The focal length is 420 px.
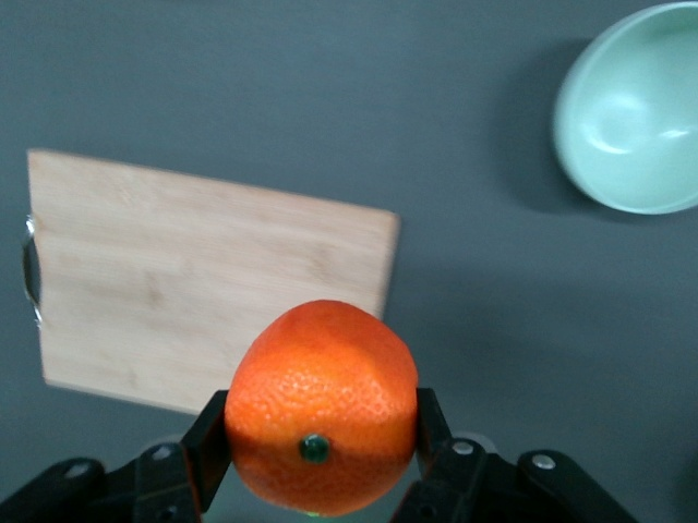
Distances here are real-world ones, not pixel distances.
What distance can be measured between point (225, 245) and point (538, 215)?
276mm

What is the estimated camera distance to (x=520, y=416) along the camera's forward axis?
1.368 ft

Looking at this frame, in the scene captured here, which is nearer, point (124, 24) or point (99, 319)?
point (124, 24)

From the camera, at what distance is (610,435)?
0.415 metres

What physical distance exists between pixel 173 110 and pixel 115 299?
0.616 ft

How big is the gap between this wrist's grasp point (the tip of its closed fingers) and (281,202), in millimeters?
236

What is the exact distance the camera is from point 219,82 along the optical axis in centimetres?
35.3

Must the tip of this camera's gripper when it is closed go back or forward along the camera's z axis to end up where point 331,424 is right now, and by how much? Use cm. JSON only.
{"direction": "back", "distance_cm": 4.0}

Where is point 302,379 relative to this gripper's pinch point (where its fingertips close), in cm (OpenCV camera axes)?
(-0.5, -2.8, -3.7)

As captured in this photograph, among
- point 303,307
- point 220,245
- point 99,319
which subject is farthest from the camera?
point 99,319

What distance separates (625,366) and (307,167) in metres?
0.348

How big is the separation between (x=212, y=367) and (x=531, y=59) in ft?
1.292

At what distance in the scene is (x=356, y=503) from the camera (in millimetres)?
134

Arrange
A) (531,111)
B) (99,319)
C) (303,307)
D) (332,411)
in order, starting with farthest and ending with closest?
(99,319), (531,111), (303,307), (332,411)

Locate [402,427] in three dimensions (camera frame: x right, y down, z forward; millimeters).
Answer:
(16, 51, 133)

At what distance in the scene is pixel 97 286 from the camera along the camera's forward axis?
1.323 ft

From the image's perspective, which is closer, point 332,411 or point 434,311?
point 332,411

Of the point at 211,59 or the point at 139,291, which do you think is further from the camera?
the point at 139,291

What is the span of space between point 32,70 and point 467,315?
0.441 meters

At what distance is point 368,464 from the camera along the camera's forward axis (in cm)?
12.8

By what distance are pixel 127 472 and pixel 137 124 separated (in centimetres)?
33.7

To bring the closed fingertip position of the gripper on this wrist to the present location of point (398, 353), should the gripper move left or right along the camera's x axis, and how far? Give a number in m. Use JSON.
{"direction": "right", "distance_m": 0.026}

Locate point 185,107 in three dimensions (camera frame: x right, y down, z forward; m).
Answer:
(-0.143, -0.136, 0.361)

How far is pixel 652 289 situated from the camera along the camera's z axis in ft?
1.220

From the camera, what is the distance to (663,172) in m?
0.323

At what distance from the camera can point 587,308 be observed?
0.382 metres

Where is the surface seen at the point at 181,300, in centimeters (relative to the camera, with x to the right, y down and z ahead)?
(-16.2, 3.2, 39.9)
